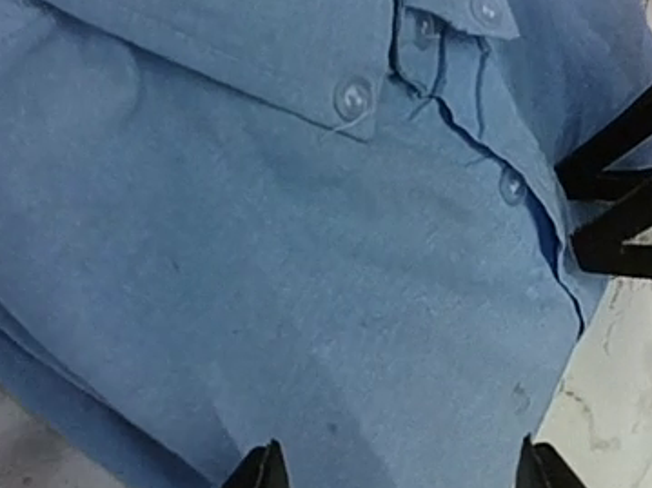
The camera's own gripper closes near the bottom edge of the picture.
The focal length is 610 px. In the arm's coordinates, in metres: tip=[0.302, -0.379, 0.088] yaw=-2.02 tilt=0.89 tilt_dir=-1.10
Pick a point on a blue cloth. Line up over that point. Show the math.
Blue cloth: pixel (200, 136)
Spot straight below the gripper: (264, 421)
Error right in the image: about -0.018 m
Error up in the image: about 0.068 m
Image right, in the arm's axes = (cos(yaw), sin(yaw)) = (cos(-2.02), sin(-2.02)) = (-0.434, -0.901)
Image up, in the arm's axes = (-sin(yaw), cos(yaw)) = (0.901, -0.434)
Move = error right * image right + error up * image up = -0.018 * (-0.434, -0.901) + 0.068 * (0.901, -0.434) = (0.069, -0.013) m
New position = tip + move = (0.302, -0.379) + (0.069, -0.013) = (0.371, -0.392) m
Distance to move = sqrt(0.069^2 + (-0.013)^2) = 0.070 m
Lined up before moving (within 0.02 m)? 0.070 >= 0.02, so no
